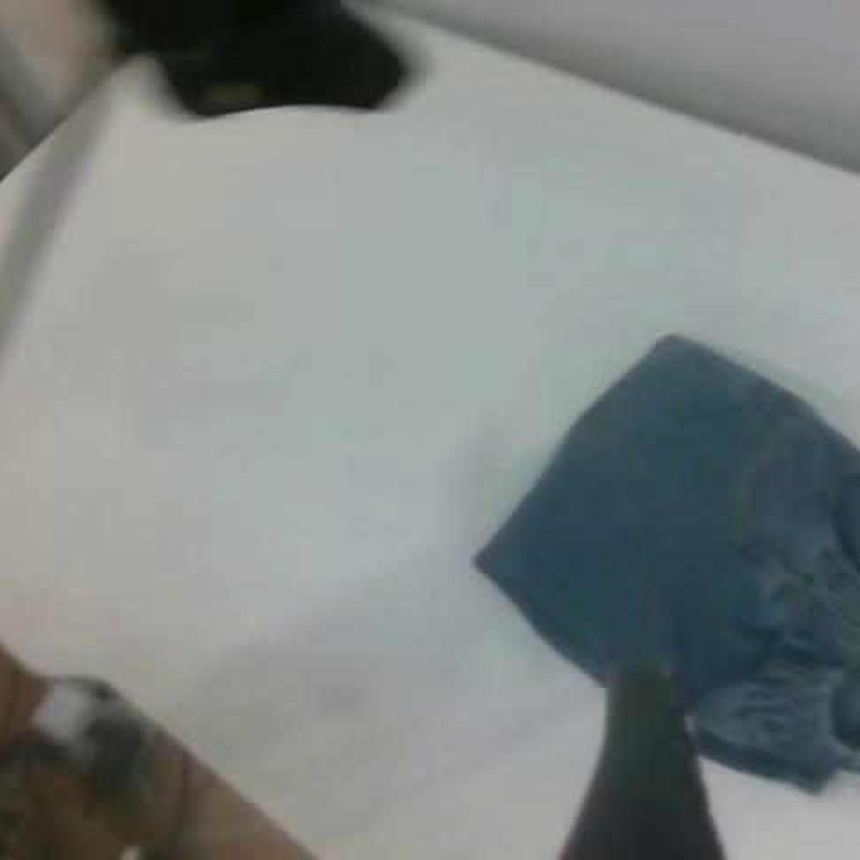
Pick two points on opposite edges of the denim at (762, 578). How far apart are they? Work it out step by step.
True size ≈ 17.1 cm
Endpoints: (686, 687), (854, 448)
Apparent size = √((854 - 686)² + (687 - 448)²) = 292 px
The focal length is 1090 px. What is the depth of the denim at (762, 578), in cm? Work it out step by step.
Distance = focal length × true size / apparent size = 1090 × 17.1 / 292 = 63.8 cm
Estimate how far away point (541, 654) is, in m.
0.673
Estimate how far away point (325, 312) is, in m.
0.857
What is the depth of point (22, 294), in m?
0.951
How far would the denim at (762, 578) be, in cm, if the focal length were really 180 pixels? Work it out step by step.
Distance = focal length × true size / apparent size = 180 × 17.1 / 292 = 10.5 cm
